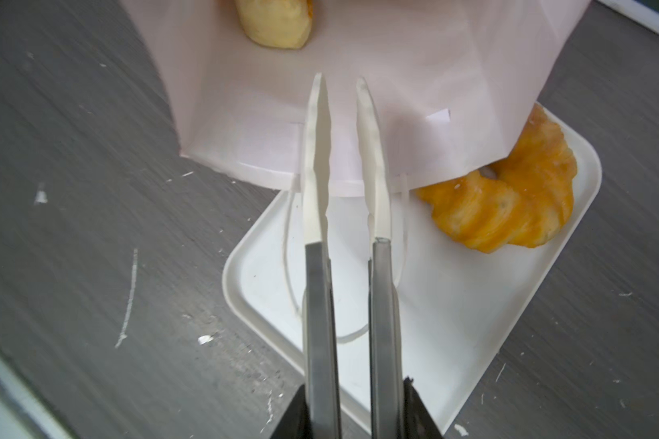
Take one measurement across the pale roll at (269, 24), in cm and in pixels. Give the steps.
Physical size ≈ 4.9 cm
Edge pixels: (240, 24), (312, 24)
Size in the image = 312 − 240 = 72 px
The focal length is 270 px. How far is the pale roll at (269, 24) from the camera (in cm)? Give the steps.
Distance = focal length × physical size / size in the image = 270 × 4.9 / 72 = 18.4 cm
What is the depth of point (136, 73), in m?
0.26
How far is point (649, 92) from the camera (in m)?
0.27
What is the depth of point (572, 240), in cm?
25.1
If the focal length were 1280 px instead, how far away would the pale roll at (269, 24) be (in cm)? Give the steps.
Distance = focal length × physical size / size in the image = 1280 × 4.9 / 72 = 87.1 cm
